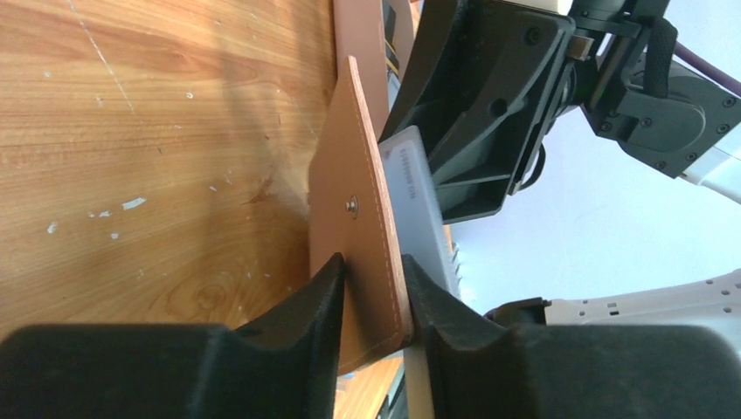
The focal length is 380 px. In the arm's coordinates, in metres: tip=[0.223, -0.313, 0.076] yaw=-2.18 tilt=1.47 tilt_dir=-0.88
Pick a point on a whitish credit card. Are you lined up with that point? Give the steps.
Whitish credit card: at (418, 217)
Going straight down, the gripper lands at: (234, 273)
Offset right in the picture ≈ 0.006 m
Offset up in the picture ≈ 0.018 m
Picture right, in the arm's axes = (cos(yaw), sin(yaw)) = (cos(-2.18), sin(-2.18)) = (-0.572, -0.820)
Picture up, in the arm's axes = (-sin(yaw), cos(yaw)) = (0.820, -0.572)
Move = offset right · picture right + offset up · picture up = 0.006 · (-0.572, -0.820) + 0.018 · (0.820, -0.572) = (0.011, -0.015) m
New position = tip + move = (0.223, -0.313) + (0.011, -0.015) = (0.234, -0.328) m
Distance to move = √(0.011² + (-0.015)²) = 0.019 m
Lined up (within 0.02 m)? 0.019 < 0.02, so yes
